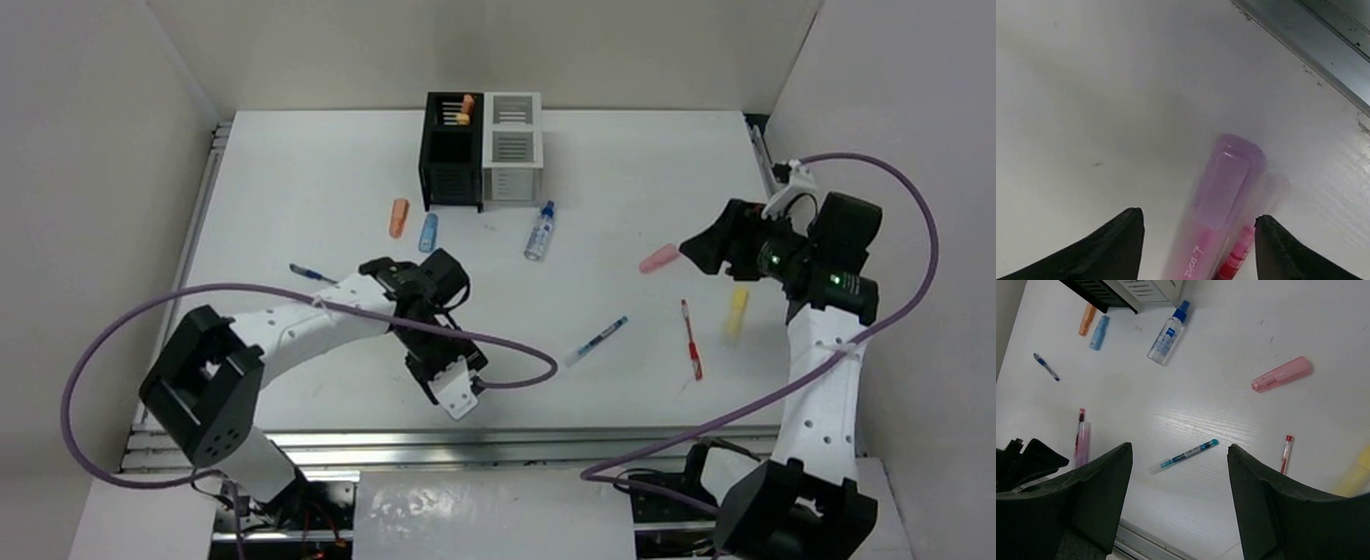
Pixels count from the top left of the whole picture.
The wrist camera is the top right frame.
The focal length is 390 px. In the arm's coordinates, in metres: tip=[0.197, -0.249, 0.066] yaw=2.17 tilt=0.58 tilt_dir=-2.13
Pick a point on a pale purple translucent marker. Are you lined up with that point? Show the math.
Pale purple translucent marker: pixel (1205, 239)
Spot straight below the gripper: (1223, 182)
Error right in the image ≈ -0.009 m
Error up in the image ≈ -0.033 m
Image right, in the arm's axes = (cos(yaw), sin(yaw)) = (cos(2.17), sin(2.17)) = (-0.564, 0.826)
Image up, in the arm's axes = (-sin(yaw), cos(yaw)) = (-0.826, -0.564)
Move = error right × image right + error up × image up = -0.009 × (-0.564, 0.826) + (-0.033) × (-0.826, -0.564) = (0.032, 0.011) m
Target = tip + move = (0.197, -0.249) + (0.032, 0.011) = (0.229, -0.238) m
Distance to move = √(0.032² + 0.011²) = 0.034 m
Lined up (within 0.02 m)? 0.034 ≥ 0.02, so no
